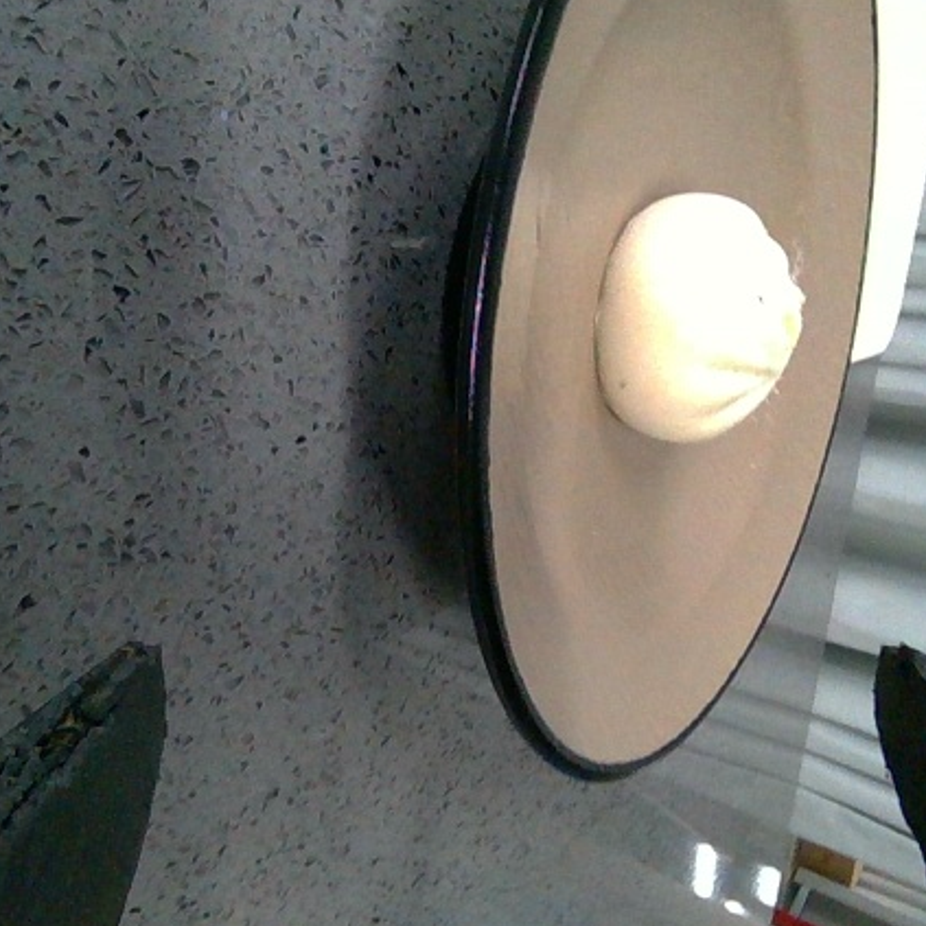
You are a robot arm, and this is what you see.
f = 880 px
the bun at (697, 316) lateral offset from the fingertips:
Right by 4.8cm
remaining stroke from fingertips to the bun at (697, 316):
10.2cm
